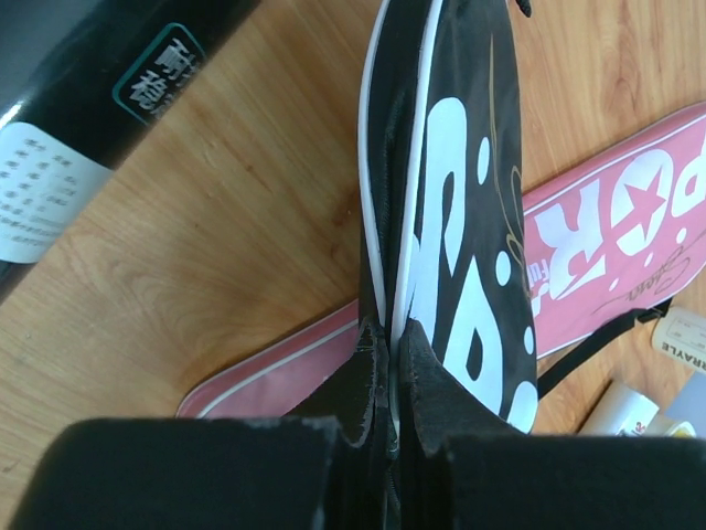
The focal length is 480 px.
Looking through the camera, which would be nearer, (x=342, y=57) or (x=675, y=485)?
(x=675, y=485)

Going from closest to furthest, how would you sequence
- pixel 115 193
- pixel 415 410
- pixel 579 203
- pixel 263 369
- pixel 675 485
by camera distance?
pixel 675 485 → pixel 415 410 → pixel 115 193 → pixel 263 369 → pixel 579 203

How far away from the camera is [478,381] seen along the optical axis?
208 millimetres

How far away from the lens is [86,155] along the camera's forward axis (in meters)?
0.159

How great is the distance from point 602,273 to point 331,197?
0.301 meters

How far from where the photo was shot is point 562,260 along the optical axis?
0.408m

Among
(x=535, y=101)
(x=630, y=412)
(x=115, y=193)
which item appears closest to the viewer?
(x=115, y=193)

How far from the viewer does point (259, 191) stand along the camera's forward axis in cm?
26.9

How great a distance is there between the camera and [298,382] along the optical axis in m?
0.295

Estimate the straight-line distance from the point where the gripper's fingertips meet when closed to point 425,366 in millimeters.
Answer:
48

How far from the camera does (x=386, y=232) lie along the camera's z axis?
0.131 m

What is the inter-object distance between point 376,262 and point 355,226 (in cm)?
18.4

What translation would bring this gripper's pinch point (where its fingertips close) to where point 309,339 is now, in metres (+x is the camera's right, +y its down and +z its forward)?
(-0.040, 0.027, 0.152)

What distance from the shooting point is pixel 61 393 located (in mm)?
254

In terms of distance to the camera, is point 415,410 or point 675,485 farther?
point 415,410

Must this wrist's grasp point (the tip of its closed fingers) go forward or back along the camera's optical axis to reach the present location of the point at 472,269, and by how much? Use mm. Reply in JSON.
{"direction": "forward", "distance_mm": 52}

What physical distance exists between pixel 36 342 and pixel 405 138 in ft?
0.683

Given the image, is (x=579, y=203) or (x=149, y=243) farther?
(x=579, y=203)

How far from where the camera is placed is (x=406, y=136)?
13.4 centimetres

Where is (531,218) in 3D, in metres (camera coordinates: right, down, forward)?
(0.144, -0.038, 0.374)

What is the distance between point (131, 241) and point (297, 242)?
0.292 ft

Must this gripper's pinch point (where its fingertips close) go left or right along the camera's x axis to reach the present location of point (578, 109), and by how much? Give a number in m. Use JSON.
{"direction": "right", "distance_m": 0.175}

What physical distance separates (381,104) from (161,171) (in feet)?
0.474

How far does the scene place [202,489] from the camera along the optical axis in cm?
3.2

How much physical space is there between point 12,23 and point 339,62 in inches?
6.20

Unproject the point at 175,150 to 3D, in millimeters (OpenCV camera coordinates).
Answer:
(-85, -55, 240)

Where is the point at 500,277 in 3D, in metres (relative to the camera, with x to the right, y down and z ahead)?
(0.072, 0.006, 0.228)
